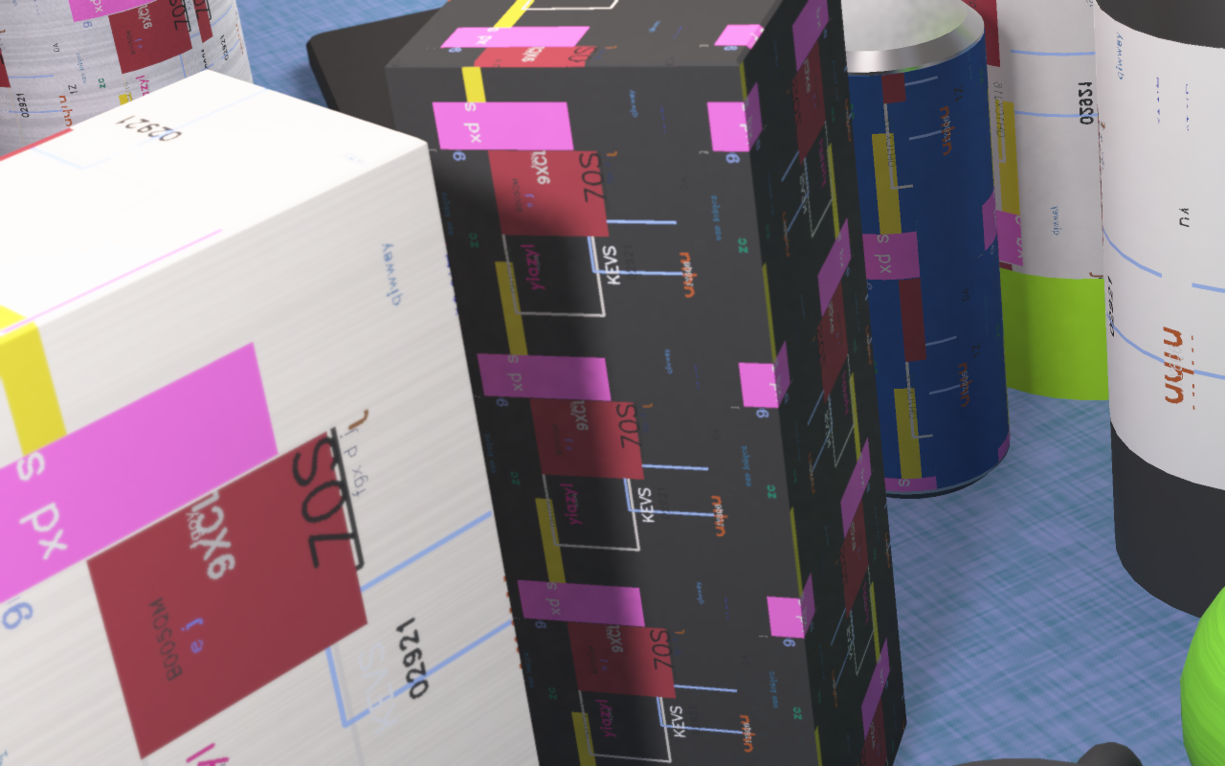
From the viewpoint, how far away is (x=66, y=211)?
1.284 ft

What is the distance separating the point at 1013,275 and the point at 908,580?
11.0 centimetres

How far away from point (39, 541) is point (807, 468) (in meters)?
0.185

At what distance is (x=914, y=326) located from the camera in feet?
2.186

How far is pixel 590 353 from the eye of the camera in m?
0.490

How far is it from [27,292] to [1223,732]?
27.3cm

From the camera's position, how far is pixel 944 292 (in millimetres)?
663

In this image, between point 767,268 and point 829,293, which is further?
point 829,293

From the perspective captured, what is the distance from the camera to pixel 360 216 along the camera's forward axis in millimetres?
393

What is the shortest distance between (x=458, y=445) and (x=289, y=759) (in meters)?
0.059

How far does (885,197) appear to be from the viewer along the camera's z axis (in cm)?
64.8

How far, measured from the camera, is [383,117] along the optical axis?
3.165 ft

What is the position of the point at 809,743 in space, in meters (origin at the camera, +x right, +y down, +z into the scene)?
(0.041, 0.075, 0.522)

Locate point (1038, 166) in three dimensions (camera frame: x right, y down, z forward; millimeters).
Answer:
(120, -61, 700)

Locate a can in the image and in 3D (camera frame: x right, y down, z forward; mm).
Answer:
(929, 239), at (83, -38, 655)

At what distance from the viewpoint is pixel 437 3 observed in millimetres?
1106

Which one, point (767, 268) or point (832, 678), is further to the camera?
point (832, 678)
